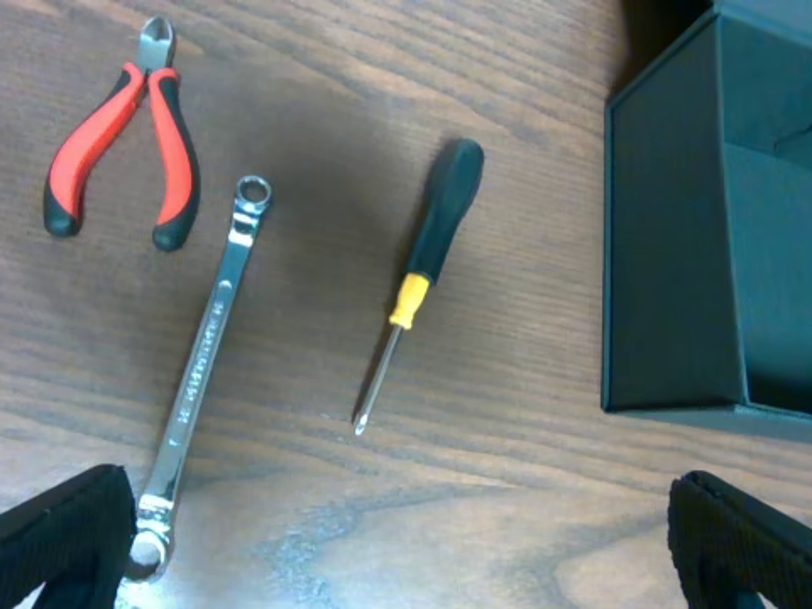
Query: If this shot were displayed mirrored, like a selfie preview, is the screwdriver at 457,168 on the right or left of the pliers at 100,127?
Result: left
Query: Would turning the camera to the left make the pliers at 100,127 drift toward the edge of the frame?
Result: no
Query: If a cloth were dragged sideways across the view toward the right, which would be the final one it met, the wrench at 153,543 or the screwdriver at 457,168?
Result: the screwdriver
